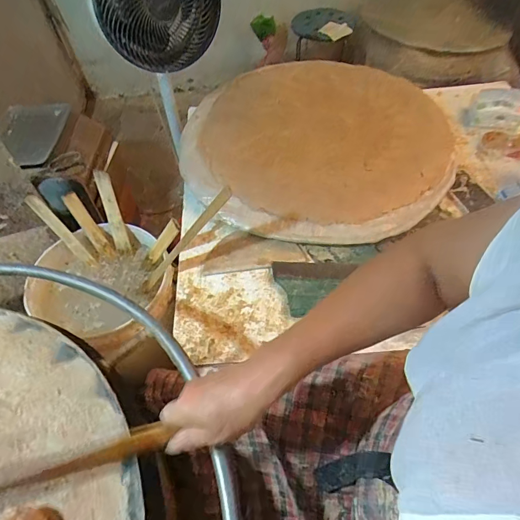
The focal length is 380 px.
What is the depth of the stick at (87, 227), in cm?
84.3
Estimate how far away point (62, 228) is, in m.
0.806
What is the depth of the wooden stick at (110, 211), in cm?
83.0
